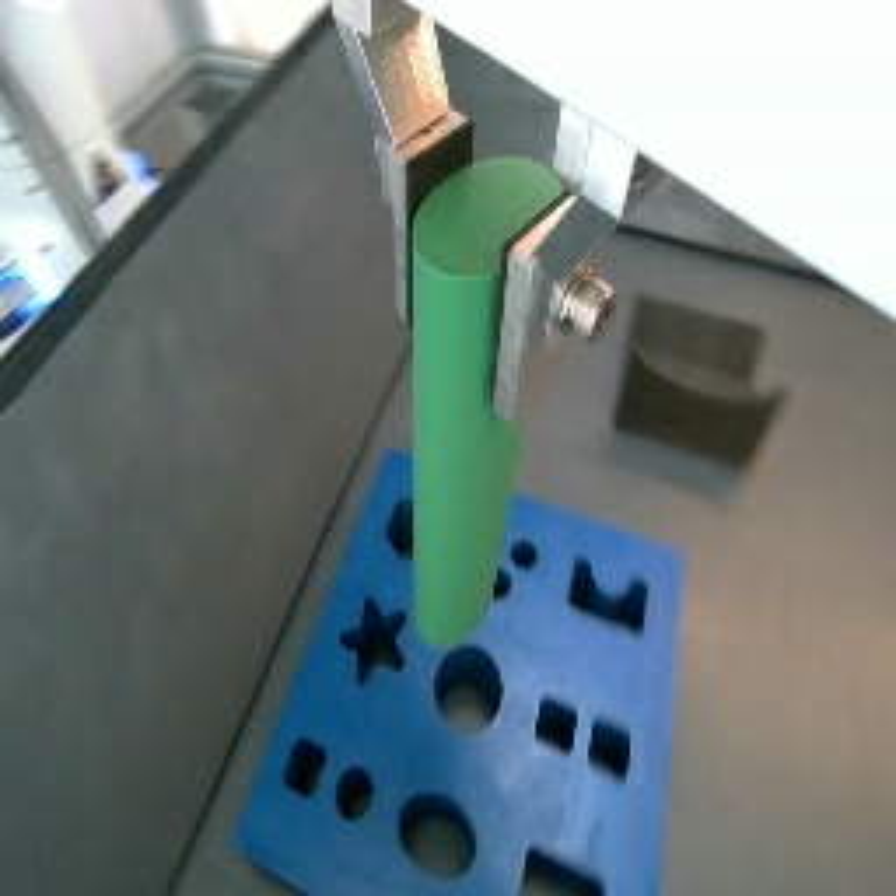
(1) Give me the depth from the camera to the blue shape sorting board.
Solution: 32.5 centimetres.
